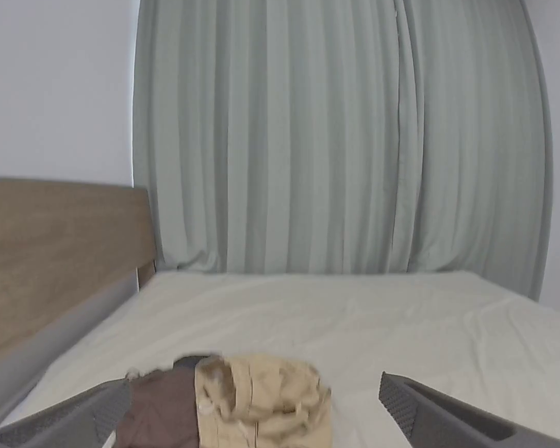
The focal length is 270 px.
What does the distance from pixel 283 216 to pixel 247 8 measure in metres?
1.23

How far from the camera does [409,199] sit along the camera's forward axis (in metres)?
1.48

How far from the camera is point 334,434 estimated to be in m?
0.41

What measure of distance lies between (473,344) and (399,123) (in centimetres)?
120.8

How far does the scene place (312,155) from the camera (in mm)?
1437

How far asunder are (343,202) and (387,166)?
13.80 inches

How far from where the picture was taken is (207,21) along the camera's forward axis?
1.27 m

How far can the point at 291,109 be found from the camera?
143.8 cm

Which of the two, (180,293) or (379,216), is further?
(379,216)

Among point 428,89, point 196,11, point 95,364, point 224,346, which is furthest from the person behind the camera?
point 428,89

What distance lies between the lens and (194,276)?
1353mm

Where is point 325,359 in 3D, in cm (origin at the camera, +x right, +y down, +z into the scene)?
(13.0, 36.2, 66.6)

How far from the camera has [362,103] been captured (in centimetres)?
145.4

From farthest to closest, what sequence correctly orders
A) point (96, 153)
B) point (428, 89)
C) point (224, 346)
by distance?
point (428, 89) > point (96, 153) > point (224, 346)

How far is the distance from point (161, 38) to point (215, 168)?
2.630 ft

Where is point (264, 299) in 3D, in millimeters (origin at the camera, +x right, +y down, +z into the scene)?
(-61, 314, 1088)

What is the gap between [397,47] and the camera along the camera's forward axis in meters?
1.41

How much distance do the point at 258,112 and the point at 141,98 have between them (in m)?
0.64

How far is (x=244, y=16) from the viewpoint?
130.6 centimetres

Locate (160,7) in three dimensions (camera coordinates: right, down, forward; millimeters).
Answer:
(-634, -1243, 1190)

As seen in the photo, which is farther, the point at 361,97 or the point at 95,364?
the point at 361,97

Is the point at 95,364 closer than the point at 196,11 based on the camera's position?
Yes

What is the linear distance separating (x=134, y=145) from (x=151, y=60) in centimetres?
48.8
